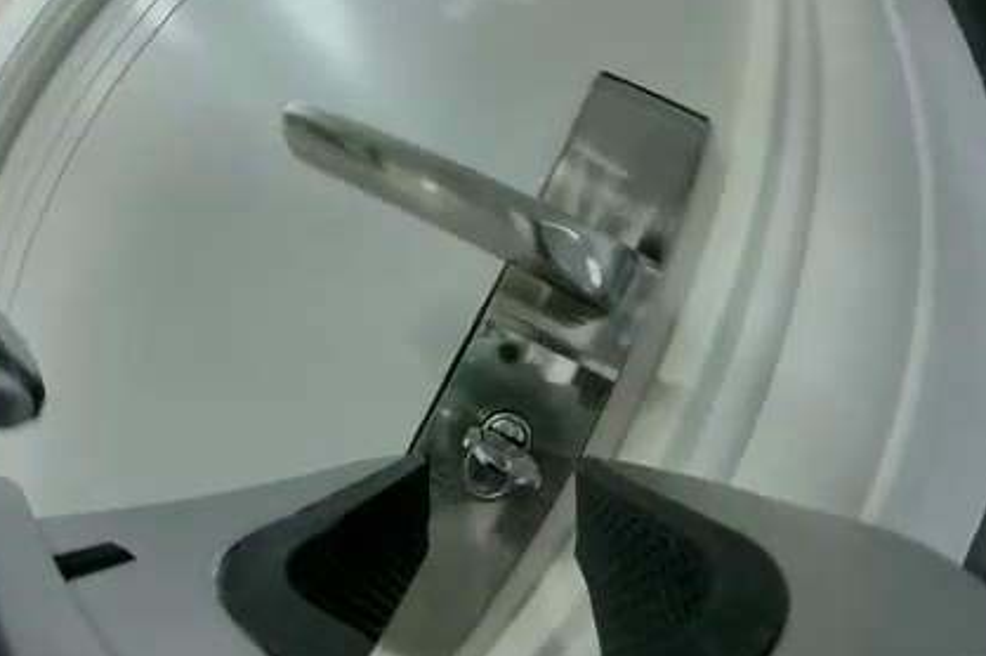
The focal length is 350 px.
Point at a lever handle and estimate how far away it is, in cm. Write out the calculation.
Position in the image: (413, 185)
Endpoints: (441, 227), (471, 171)
Span in pixels = √((471 - 441)² + (227 - 171)²) = 64 px
Real span ≈ 2.0 cm
Distance from the camera = focal length × real span / span in pixels = 350 × 2.0 / 64 = 10.9 cm
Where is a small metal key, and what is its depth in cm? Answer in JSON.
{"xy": [498, 451], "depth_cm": 14.1}
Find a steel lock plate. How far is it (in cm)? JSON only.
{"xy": [630, 168], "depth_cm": 17.1}
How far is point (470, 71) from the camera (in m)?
0.192
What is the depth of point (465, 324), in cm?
16.3
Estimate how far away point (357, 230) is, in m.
0.174
